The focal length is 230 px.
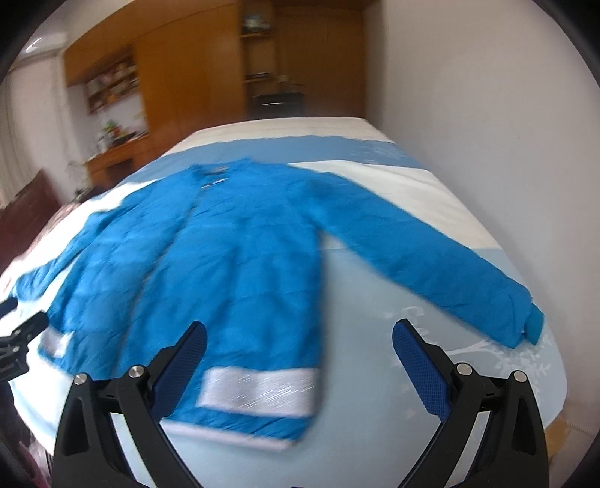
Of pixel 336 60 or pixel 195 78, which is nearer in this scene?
pixel 195 78

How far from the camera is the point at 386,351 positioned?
0.681 ft

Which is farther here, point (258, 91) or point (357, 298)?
point (258, 91)

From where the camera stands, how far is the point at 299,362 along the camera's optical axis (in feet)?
0.644

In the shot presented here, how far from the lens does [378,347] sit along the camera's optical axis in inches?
8.36

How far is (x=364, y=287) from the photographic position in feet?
0.887

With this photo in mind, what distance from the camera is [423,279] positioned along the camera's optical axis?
0.869 feet

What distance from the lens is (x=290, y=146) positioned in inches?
27.31

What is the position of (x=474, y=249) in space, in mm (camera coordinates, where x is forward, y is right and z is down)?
(308, 297, -9)

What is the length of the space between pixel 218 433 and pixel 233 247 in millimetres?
234

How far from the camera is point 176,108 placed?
5.639 ft

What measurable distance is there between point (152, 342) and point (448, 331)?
0.333 metres

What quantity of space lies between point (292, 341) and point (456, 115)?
1.441m

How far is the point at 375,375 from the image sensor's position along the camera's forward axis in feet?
0.626

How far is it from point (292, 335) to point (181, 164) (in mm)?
695

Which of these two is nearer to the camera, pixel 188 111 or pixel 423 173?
pixel 423 173

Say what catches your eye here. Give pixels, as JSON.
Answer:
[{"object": "white wall", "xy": [488, 113]}]

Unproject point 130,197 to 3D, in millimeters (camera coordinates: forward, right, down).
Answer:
(482, -452, -153)
